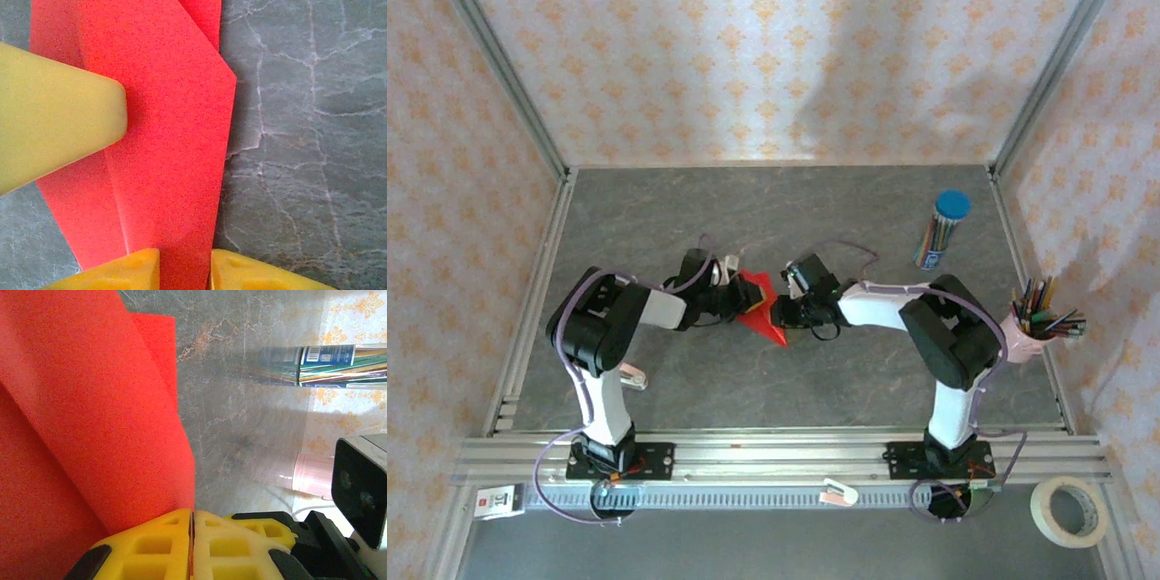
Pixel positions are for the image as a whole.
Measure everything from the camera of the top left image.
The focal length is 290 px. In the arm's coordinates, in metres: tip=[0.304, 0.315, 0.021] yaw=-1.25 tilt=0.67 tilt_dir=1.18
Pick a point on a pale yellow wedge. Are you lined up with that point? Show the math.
Pale yellow wedge: pixel (28, 120)
Spot straight below the gripper: (186, 261)
Offset right in the picture ≈ -0.012 m
Offset up in the picture ≈ 0.043 m
Picture right, in the arm's axes = (cos(yaw), sin(yaw)) = (cos(-1.25), sin(-1.25)) = (0.315, -0.949)
Picture up, in the arm's axes = (-sin(yaw), cos(yaw)) = (0.949, 0.315)
Move = offset right · picture right + offset up · picture up = -0.012 · (0.315, -0.949) + 0.043 · (0.949, 0.315) = (0.037, 0.025) m
New position = tip + move = (0.304, 0.315) + (0.037, 0.025) = (0.341, 0.340) m
Distance to move = √(0.037² + 0.025²) = 0.045 m
Lined up (within 0.02 m)? 0.045 ≥ 0.02, so no
